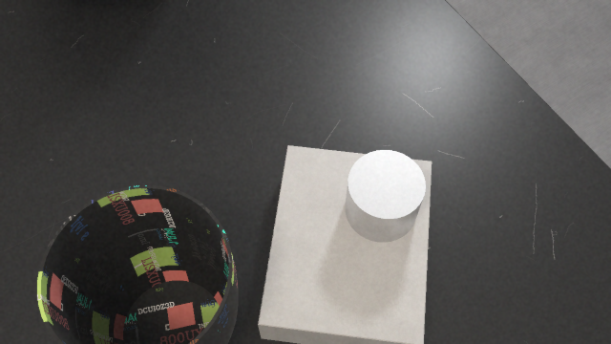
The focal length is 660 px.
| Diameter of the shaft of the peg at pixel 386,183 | 4.3cm |
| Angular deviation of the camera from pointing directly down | 28 deg |
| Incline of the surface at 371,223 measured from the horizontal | 90 deg |
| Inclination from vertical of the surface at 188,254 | 13 deg |
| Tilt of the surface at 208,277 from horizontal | 73 deg |
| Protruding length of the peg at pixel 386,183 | 3.3cm |
